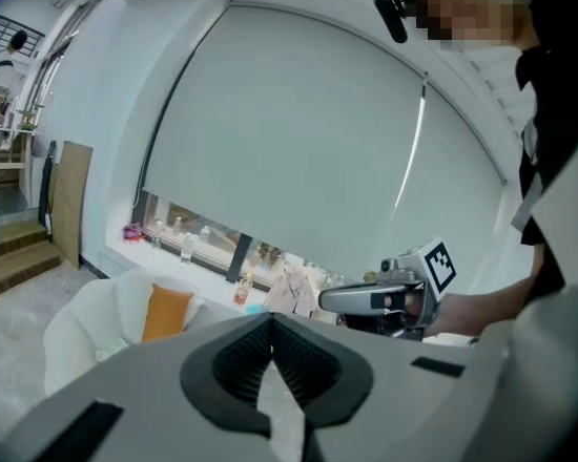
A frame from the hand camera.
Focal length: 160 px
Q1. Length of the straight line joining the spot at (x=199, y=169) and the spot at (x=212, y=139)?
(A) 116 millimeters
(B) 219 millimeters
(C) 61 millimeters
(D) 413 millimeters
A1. (B)

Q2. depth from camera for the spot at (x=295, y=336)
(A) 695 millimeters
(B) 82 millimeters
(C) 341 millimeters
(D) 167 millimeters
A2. (B)

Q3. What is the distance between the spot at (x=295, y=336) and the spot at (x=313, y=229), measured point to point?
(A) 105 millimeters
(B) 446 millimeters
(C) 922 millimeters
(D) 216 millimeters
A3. (C)

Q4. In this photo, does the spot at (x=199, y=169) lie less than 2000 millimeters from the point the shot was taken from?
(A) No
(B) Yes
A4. (B)

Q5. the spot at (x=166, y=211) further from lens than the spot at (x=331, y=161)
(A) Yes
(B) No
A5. (A)

